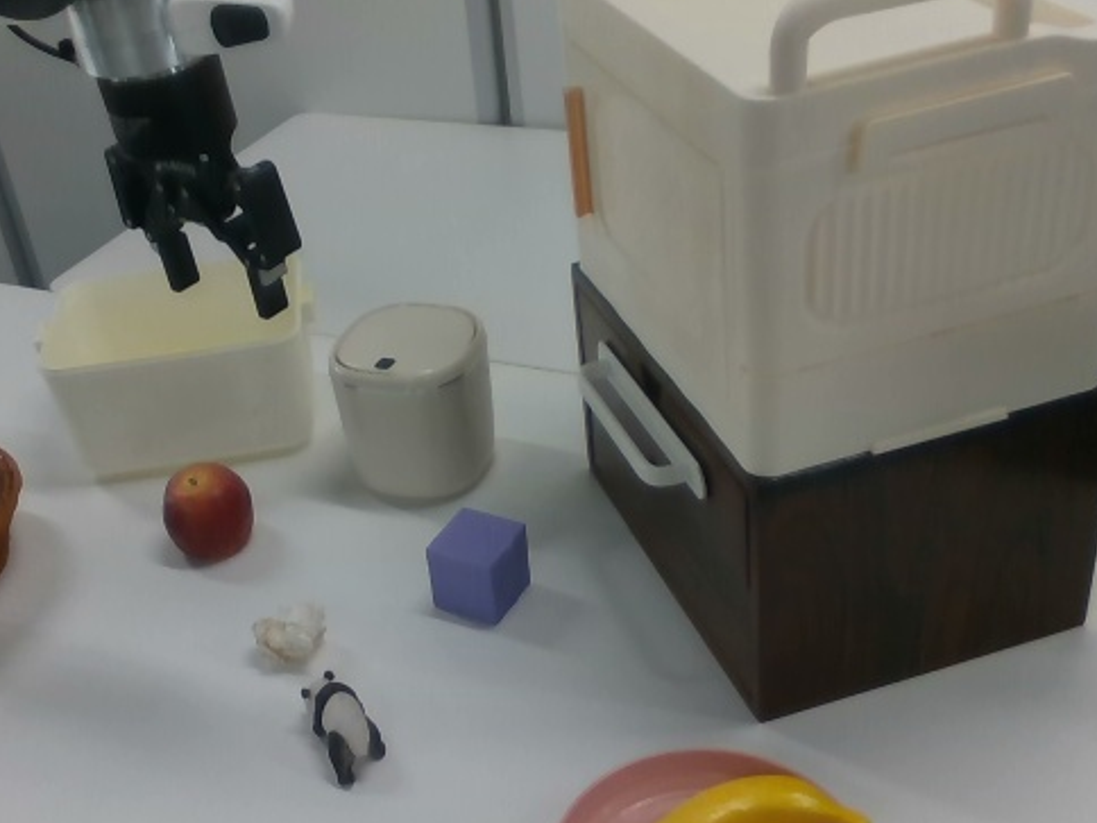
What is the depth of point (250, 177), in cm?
81.9
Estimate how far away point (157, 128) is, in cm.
81.3
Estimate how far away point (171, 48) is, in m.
0.79
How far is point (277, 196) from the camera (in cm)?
83.5
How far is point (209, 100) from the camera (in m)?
0.82
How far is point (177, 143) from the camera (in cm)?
81.9
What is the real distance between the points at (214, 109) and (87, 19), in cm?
8.9
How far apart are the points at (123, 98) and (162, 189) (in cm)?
7.2
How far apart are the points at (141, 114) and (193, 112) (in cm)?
3.0
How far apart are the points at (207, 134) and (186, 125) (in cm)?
1.4
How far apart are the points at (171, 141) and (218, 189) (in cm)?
4.1
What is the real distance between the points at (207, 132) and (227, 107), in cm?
2.4
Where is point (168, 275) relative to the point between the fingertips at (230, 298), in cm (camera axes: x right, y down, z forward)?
-4.4, -1.7, 1.4
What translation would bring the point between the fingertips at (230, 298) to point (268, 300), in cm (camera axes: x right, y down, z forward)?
3.1, 0.6, -4.3
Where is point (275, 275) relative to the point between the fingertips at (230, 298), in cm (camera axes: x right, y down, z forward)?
3.6, -1.0, -4.8
